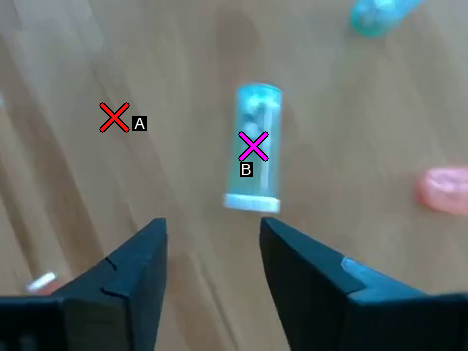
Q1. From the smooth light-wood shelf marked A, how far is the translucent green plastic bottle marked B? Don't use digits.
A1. Twenty centimetres.

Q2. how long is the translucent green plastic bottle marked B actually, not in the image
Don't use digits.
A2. Seven centimetres.

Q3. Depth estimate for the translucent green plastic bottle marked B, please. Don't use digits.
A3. Seventeen centimetres.

